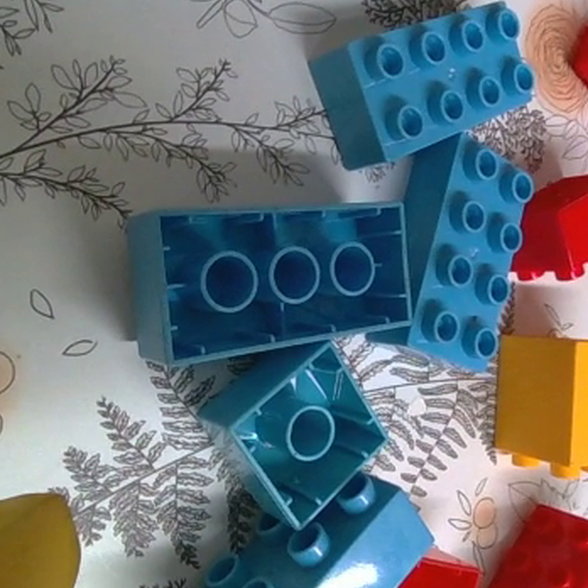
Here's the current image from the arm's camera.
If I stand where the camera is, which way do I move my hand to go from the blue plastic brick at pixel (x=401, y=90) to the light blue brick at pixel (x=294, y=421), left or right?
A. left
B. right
A.
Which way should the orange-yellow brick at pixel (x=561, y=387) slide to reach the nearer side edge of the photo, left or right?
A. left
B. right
B.
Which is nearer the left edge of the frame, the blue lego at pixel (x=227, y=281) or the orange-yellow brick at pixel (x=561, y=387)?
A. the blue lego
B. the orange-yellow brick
A.
